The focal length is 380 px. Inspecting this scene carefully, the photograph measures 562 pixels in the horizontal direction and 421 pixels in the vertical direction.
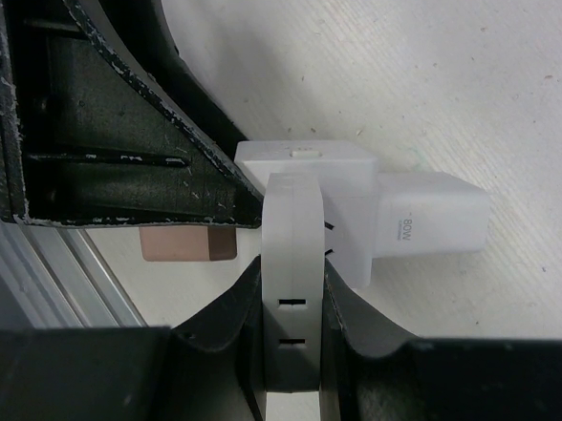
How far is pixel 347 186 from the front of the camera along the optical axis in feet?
0.489

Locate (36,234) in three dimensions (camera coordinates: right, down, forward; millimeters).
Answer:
(-197, 19, 308)

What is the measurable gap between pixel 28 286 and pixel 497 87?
1.217 ft

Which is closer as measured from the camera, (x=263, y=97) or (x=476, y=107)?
(x=476, y=107)

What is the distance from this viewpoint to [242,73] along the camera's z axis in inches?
9.87

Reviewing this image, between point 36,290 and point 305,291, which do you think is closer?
point 305,291

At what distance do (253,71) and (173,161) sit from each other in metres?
0.137

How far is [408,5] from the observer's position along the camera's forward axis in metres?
0.218

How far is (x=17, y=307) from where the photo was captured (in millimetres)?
319

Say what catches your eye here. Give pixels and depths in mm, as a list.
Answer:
- plug [291,272]: 100 mm
- socket [313,162]: 147 mm

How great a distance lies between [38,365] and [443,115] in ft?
0.748

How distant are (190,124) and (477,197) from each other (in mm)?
126

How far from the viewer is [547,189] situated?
0.668 ft

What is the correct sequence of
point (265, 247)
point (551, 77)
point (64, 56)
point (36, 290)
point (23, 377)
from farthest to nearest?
point (36, 290) → point (551, 77) → point (64, 56) → point (265, 247) → point (23, 377)

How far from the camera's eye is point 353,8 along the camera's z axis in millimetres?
227

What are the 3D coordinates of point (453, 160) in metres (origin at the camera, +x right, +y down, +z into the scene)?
(0.101, -0.029, 0.217)

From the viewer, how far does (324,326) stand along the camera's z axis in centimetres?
7.9

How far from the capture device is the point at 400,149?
0.738 feet
